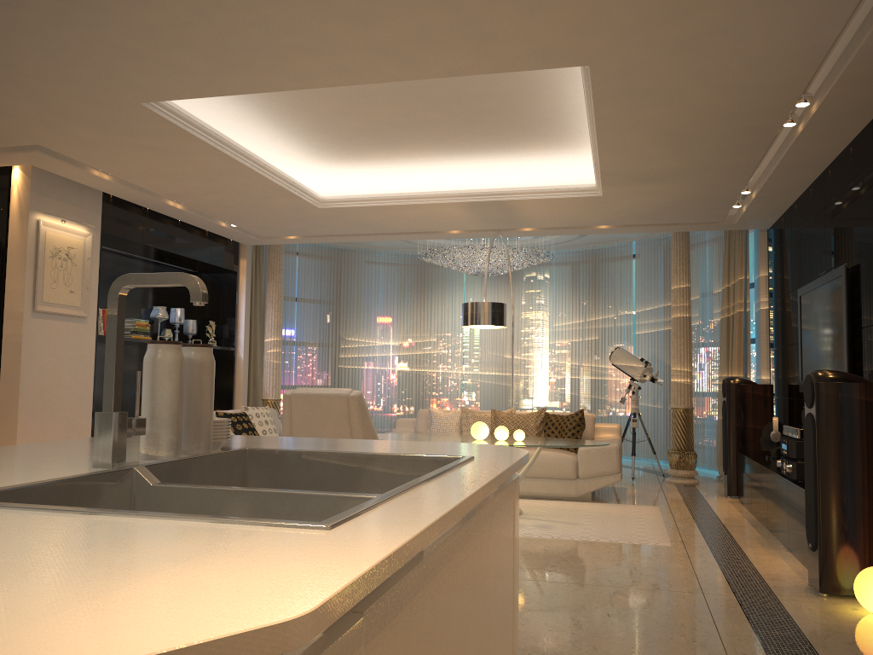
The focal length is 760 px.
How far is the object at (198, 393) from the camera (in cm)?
146.1
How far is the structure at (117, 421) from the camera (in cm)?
122.7
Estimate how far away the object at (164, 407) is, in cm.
135.8
